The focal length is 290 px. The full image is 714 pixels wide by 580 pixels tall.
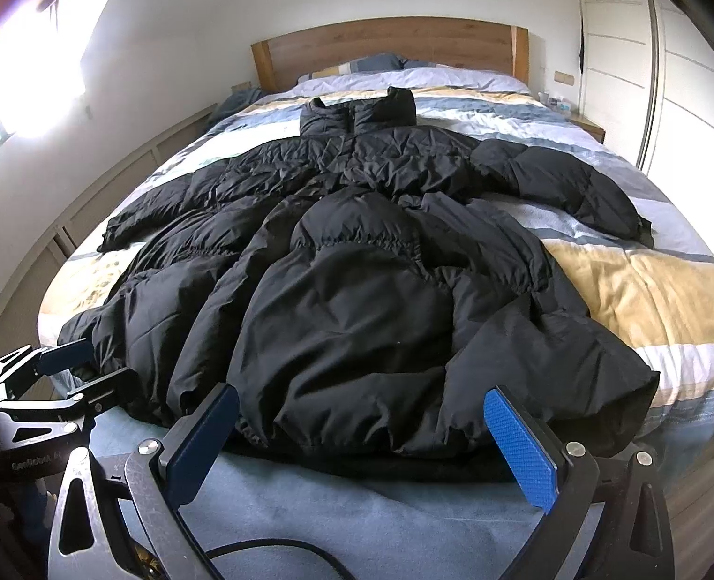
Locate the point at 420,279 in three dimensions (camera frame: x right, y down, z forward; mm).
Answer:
(51, -8, 230)

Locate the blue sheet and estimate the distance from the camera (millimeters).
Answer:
(356,513), 157 millimeters

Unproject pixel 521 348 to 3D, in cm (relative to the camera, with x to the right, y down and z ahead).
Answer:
(9.5, 3.3, 14.5)

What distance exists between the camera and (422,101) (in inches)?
38.83

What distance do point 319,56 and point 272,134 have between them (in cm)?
119.7

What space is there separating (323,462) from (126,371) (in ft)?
0.442

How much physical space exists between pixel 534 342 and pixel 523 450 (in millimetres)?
95

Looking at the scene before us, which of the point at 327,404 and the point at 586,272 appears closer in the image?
the point at 327,404

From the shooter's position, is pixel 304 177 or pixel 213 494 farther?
pixel 304 177

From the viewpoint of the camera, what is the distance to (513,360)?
0.462 ft

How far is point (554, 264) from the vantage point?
0.251 metres

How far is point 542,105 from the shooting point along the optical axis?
0.952 meters

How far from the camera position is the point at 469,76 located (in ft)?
3.920

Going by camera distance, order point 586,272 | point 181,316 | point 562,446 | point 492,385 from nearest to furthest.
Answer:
point 562,446, point 492,385, point 181,316, point 586,272

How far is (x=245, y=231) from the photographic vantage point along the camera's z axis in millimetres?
300

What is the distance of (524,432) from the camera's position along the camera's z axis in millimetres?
69

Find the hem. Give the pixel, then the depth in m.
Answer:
(356,433), 0.141 m

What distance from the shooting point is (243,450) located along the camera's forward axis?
191 mm

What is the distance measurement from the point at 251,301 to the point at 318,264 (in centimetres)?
5.9
